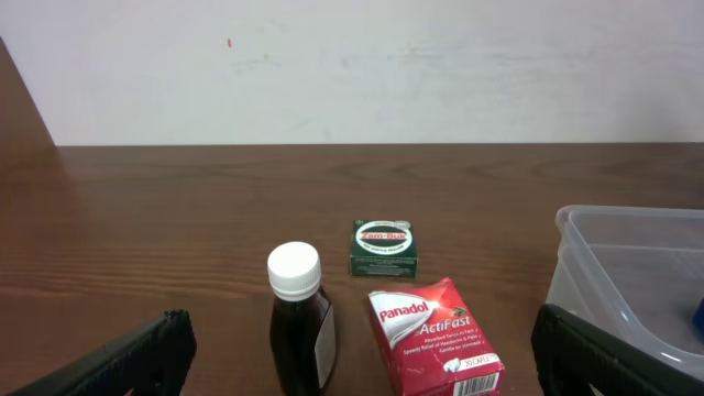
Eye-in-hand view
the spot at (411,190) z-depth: 48.2 centimetres.
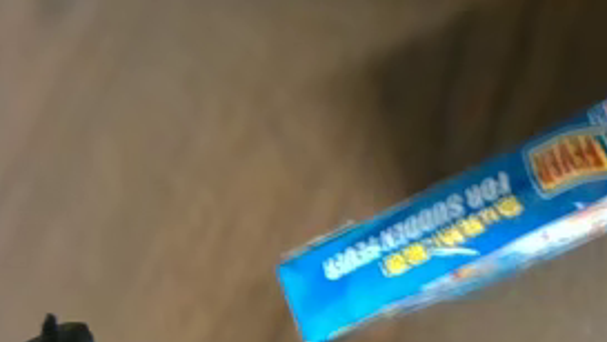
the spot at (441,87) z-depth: 29.1 centimetres.
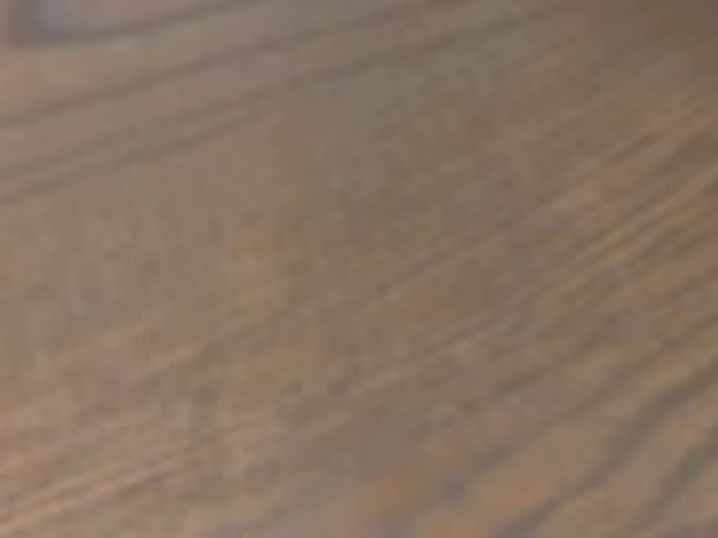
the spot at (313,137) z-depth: 42.5 centimetres.
